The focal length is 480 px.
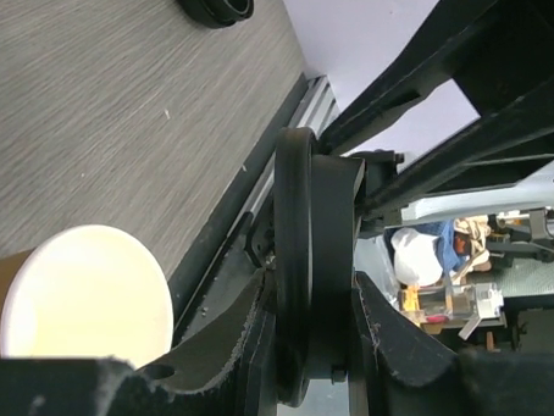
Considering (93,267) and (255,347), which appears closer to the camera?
(255,347)

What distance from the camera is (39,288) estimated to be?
0.269 metres

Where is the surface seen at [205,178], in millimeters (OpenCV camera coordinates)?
(-66, -27, 456)

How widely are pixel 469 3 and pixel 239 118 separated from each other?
1.294 feet

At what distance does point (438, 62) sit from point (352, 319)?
95 millimetres

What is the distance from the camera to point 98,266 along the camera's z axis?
23.9cm

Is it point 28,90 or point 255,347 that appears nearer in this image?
point 255,347

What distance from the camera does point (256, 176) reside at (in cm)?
54.4

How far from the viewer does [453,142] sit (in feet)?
0.502

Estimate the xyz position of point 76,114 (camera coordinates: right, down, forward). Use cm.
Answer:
(-13.4, -6.3, 33.5)

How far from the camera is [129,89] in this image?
0.385 meters

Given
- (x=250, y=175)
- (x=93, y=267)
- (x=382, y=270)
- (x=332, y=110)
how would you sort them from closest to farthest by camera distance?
(x=93, y=267)
(x=250, y=175)
(x=332, y=110)
(x=382, y=270)

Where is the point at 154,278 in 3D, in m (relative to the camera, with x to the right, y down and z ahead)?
(-0.061, 0.036, 0.246)

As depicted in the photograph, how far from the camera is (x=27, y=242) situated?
29.0cm

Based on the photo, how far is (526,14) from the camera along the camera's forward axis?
0.511ft

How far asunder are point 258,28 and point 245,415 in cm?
58.2

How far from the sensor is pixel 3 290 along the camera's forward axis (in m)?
0.185

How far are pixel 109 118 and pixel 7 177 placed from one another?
9.4 centimetres

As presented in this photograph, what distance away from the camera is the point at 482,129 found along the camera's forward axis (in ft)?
0.486

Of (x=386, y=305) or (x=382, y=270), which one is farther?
(x=382, y=270)

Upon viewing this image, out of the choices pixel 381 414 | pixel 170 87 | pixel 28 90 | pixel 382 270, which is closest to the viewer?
pixel 381 414

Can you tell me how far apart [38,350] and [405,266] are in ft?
2.601

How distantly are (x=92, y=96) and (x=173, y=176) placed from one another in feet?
0.308
